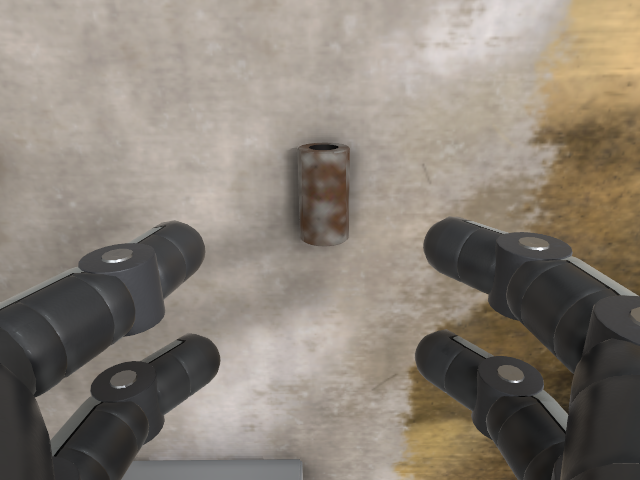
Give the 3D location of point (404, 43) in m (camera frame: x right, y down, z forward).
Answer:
(0.041, -0.094, 0.220)

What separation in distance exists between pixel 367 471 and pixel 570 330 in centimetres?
28.8

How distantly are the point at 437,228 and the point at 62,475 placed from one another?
10.1 centimetres

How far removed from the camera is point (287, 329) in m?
0.28

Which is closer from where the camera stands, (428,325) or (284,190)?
(284,190)

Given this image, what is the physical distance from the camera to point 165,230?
11.8 cm

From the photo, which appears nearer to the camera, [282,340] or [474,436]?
[282,340]

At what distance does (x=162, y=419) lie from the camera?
12.5 cm

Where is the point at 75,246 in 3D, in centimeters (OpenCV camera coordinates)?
(-13.9, 0.4, 26.1)

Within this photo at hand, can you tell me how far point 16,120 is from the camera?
9.21 inches

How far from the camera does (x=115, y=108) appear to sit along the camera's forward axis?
232mm

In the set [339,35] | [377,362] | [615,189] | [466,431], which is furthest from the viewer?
[466,431]

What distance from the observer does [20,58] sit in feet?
0.73

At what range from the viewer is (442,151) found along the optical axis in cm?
24.0

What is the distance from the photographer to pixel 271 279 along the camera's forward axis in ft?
0.88

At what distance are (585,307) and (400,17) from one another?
0.18 metres

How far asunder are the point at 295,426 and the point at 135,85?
0.764 feet

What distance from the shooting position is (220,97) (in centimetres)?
23.0

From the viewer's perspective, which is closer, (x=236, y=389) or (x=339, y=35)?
(x=339, y=35)

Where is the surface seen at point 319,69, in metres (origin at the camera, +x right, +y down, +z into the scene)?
(0.000, -0.084, 0.224)

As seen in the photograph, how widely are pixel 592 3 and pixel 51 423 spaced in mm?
400

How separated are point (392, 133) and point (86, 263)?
6.83 inches

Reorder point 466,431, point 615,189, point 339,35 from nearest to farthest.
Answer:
1. point 339,35
2. point 615,189
3. point 466,431
